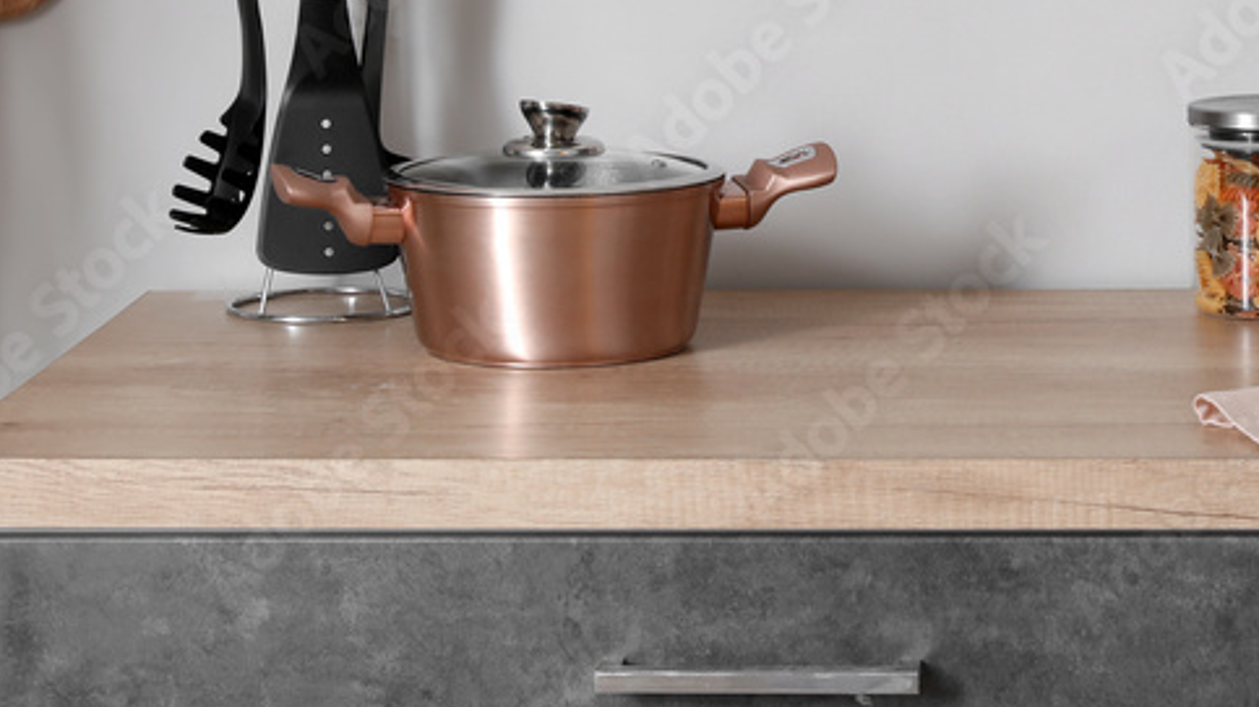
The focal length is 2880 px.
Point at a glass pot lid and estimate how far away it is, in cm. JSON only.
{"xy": [553, 163], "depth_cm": 173.9}
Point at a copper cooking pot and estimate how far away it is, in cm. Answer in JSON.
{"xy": [559, 241], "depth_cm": 168.2}
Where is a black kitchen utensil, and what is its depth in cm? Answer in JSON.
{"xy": [321, 61], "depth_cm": 185.3}
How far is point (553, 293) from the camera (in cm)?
169.1
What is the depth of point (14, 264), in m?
1.964
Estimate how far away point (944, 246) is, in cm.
196.9
